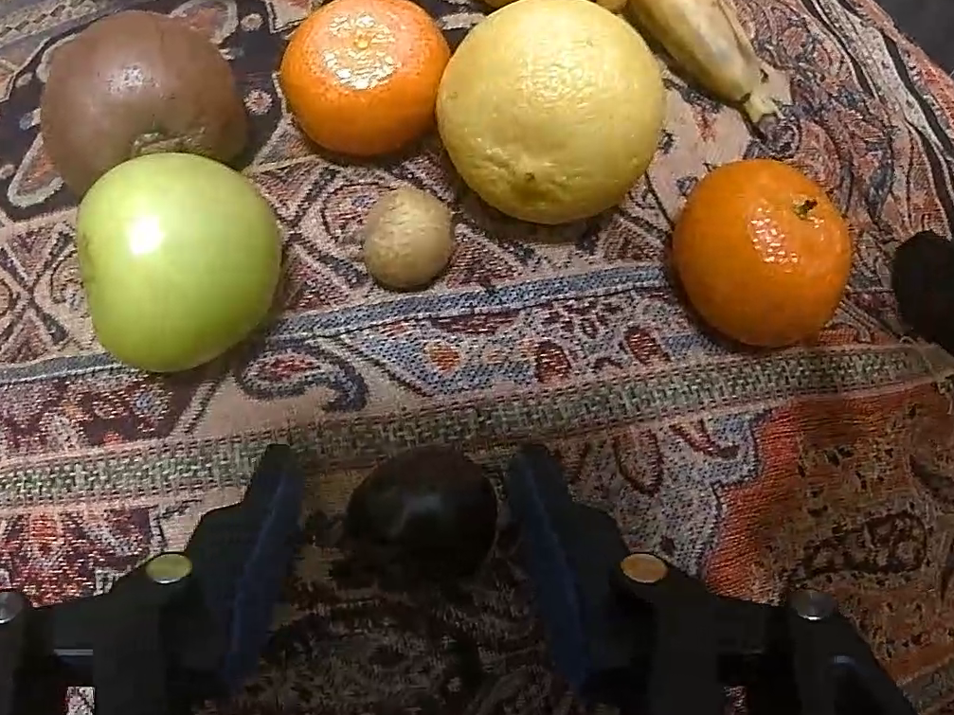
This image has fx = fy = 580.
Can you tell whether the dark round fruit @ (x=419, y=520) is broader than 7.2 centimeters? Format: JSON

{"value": false}

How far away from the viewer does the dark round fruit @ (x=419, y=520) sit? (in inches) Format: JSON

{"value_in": 4.1}

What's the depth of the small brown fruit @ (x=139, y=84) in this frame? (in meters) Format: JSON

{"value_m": 0.121}

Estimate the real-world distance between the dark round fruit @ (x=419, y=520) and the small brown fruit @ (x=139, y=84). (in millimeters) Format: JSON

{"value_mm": 115}

